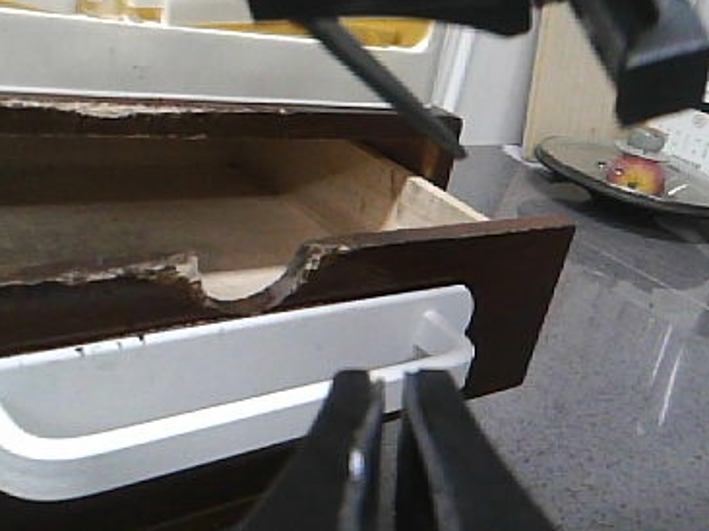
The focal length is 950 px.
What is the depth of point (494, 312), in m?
0.387
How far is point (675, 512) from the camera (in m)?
0.570
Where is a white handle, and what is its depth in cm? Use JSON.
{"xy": [245, 380], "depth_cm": 30.0}
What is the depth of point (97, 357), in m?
0.261
